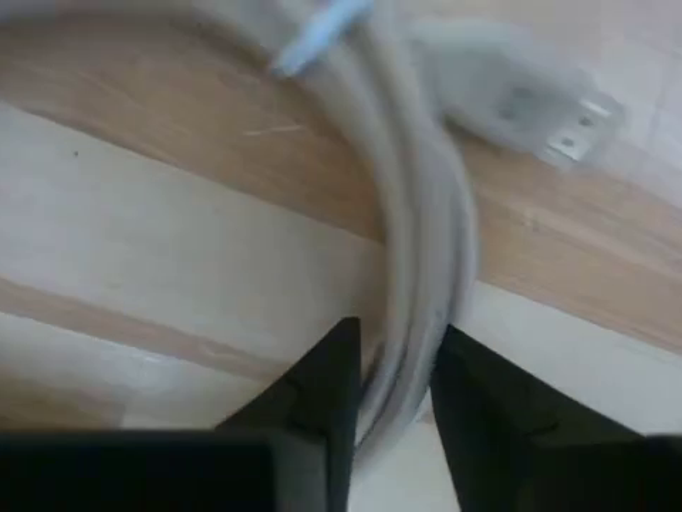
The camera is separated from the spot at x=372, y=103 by 90 millimeters.
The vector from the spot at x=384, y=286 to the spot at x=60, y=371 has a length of 79 millimeters.
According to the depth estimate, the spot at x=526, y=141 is 103 millimeters from the camera.
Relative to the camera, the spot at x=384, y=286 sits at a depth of 109 millimeters.
